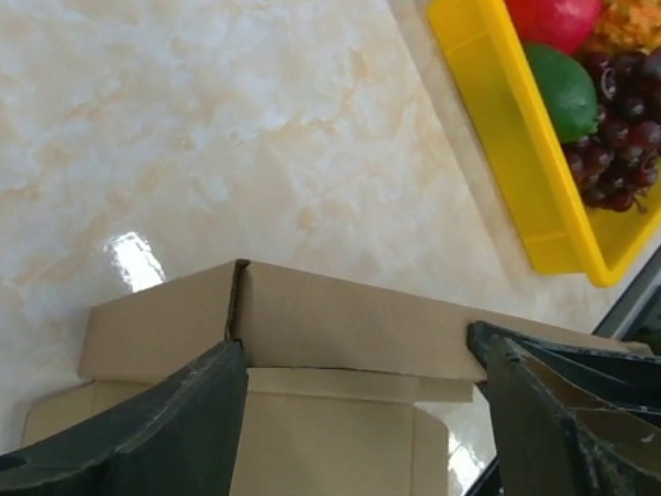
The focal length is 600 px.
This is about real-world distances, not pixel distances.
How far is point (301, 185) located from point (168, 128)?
7.9cm

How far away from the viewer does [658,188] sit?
1.648ft

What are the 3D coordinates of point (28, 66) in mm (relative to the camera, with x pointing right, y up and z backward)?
(-127, 76, -259)

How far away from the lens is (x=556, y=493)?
0.300ft

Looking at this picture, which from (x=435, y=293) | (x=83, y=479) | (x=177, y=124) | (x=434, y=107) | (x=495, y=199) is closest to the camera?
(x=83, y=479)

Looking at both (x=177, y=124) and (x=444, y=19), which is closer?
(x=177, y=124)

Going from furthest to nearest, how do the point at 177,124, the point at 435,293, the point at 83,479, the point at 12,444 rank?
the point at 435,293, the point at 177,124, the point at 12,444, the point at 83,479

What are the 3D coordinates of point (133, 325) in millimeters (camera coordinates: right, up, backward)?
(-70, -28, -214)

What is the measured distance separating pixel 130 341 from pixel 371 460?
0.180 m

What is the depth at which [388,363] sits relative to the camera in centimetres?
17.3

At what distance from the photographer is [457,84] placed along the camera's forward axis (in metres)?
0.433

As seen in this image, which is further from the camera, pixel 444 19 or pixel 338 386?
pixel 444 19

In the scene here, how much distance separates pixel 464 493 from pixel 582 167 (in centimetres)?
25.6

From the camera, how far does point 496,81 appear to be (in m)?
0.403

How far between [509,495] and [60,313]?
7.86 inches

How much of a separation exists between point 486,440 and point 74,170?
0.307 meters

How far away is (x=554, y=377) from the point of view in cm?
11.1

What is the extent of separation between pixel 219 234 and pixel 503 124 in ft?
0.741

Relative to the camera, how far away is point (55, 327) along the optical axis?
0.249 m

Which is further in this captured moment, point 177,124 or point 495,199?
point 495,199

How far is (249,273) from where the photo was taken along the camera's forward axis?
158mm

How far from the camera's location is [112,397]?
24.8 cm

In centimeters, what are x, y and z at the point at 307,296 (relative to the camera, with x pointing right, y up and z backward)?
(-0.6, -1.4, -16.6)
